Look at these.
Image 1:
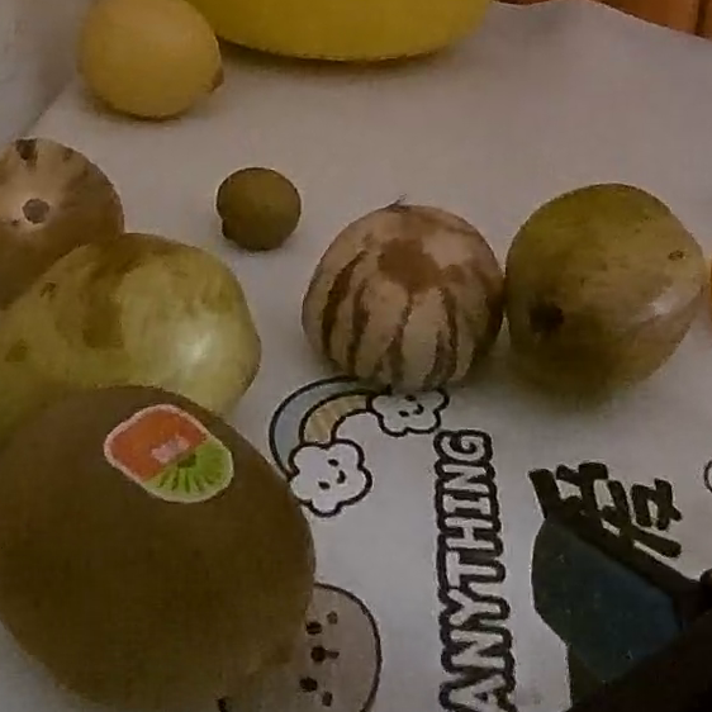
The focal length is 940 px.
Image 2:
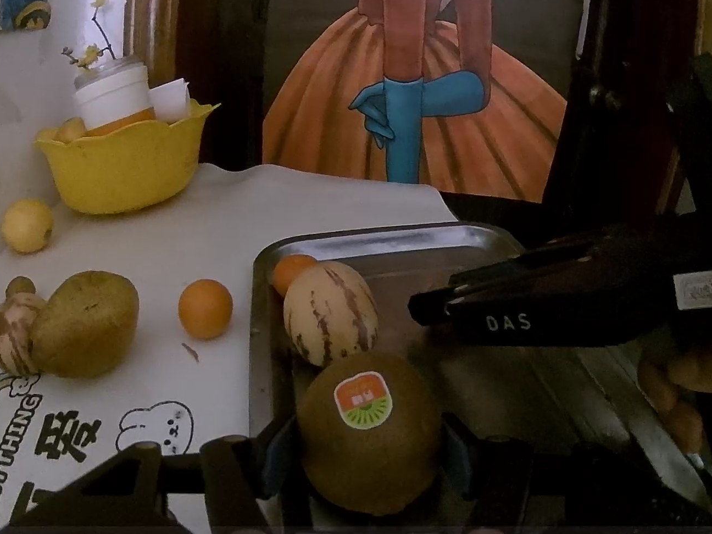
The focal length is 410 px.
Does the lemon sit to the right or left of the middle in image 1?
Left.

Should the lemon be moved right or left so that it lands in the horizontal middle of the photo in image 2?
Right.

